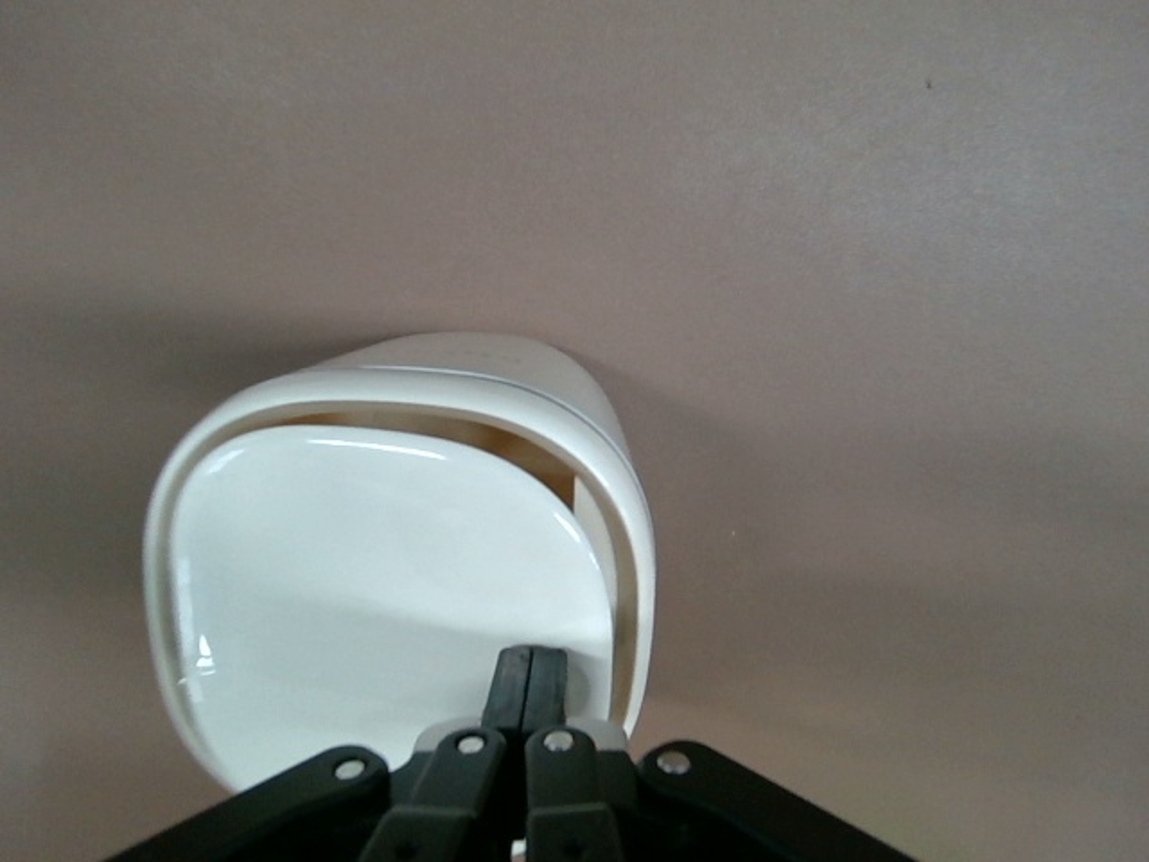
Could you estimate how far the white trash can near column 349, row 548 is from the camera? 16.0cm.
